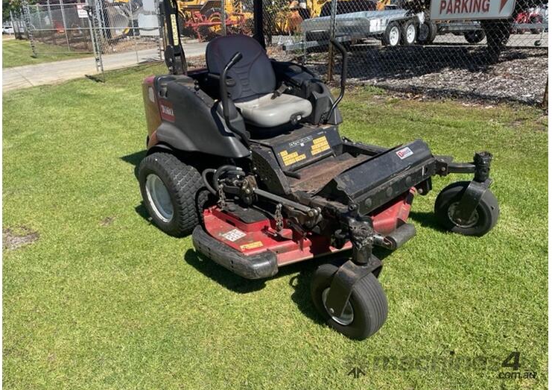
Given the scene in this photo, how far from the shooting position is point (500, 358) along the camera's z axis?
8.70 ft

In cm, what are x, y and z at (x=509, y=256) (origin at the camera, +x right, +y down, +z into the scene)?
(179, 47, 353)

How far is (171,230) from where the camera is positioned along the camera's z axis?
4050 mm

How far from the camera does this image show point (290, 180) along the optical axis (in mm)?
3654

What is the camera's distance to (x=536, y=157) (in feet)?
17.2

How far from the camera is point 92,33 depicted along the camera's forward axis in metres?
12.6

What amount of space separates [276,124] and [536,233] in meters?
2.34

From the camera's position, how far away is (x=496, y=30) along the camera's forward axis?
9.85m

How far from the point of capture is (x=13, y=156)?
6618 mm

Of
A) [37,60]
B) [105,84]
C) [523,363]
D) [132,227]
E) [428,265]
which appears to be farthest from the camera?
[37,60]

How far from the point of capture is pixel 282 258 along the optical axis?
3.15m

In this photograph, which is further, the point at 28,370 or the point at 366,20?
the point at 366,20

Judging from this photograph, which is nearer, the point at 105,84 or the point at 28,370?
the point at 28,370

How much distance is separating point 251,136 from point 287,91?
72 centimetres

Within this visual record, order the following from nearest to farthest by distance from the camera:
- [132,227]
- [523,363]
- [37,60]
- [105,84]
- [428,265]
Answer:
[523,363]
[428,265]
[132,227]
[105,84]
[37,60]

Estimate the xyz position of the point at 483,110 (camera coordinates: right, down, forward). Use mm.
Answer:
(3178, -1292, 7058)

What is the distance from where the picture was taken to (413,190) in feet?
12.4

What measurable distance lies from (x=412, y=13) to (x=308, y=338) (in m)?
11.4

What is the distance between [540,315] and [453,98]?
5651mm

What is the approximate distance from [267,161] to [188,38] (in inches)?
845

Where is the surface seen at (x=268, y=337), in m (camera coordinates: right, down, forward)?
(-0.05, 0.90, 2.89)

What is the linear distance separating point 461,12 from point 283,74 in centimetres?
488
